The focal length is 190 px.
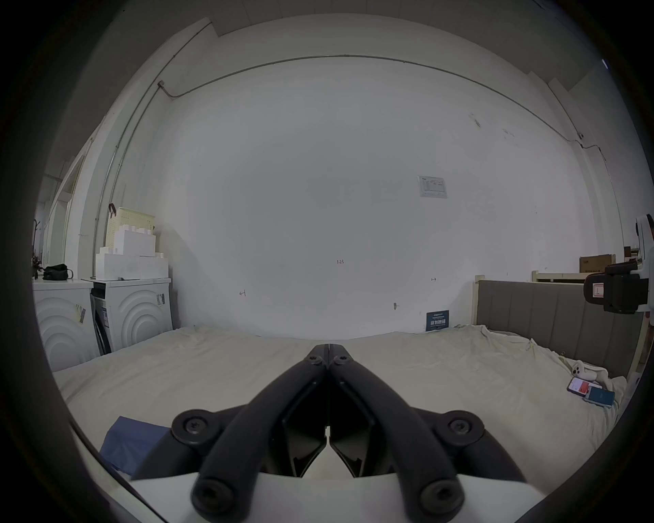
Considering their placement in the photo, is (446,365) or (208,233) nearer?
(446,365)

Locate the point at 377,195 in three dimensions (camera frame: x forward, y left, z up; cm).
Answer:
(118.0, -32.4, 43.5)

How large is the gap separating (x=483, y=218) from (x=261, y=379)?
1.70m

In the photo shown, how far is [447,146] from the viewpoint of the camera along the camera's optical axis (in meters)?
1.16

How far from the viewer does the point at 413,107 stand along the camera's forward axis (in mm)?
1189

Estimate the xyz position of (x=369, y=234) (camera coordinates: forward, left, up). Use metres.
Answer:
(1.173, -0.259, 0.170)

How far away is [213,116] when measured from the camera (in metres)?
1.29

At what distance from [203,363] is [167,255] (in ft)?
3.68

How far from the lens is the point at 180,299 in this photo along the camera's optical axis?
1217 millimetres

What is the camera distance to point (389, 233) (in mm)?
1167

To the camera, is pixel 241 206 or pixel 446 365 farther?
pixel 241 206

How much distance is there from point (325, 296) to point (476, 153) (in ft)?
5.61

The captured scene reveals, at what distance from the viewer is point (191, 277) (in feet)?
4.00

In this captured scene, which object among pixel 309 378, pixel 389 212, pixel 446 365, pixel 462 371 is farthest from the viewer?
pixel 389 212

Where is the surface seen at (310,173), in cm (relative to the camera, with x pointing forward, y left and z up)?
(120.9, 11.6, 59.8)

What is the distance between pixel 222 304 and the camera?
3.919 feet

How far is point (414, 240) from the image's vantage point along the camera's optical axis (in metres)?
1.16

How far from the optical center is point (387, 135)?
119.2cm

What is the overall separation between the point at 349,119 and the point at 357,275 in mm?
1182

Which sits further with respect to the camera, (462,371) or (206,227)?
(206,227)

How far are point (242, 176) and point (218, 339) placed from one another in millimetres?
1110

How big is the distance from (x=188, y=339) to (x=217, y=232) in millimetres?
749

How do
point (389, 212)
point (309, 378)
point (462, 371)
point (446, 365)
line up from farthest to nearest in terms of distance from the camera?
point (389, 212)
point (446, 365)
point (462, 371)
point (309, 378)
